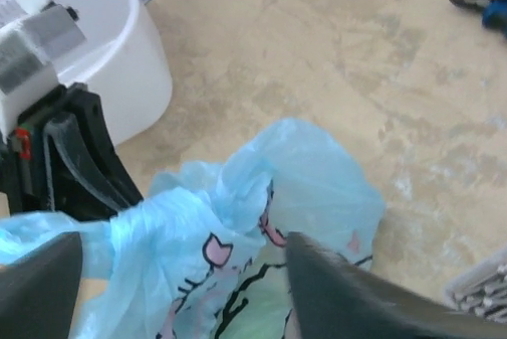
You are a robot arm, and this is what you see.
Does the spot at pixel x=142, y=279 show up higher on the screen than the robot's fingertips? no
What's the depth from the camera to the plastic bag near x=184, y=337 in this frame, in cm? 29.3 cm
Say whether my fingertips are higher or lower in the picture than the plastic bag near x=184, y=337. higher
